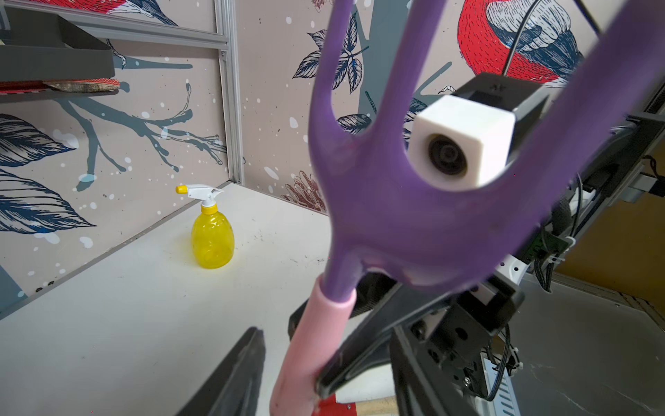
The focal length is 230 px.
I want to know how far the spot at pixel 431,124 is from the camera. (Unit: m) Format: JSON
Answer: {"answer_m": 0.098}
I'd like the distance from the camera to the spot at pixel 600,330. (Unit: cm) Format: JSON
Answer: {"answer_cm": 53.7}
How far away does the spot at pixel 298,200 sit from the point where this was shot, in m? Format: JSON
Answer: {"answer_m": 0.883}
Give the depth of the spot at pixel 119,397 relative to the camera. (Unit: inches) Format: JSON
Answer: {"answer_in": 12.9}
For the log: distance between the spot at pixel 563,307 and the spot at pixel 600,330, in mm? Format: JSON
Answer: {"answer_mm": 67}
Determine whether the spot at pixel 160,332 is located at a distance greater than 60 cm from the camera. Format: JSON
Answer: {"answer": false}
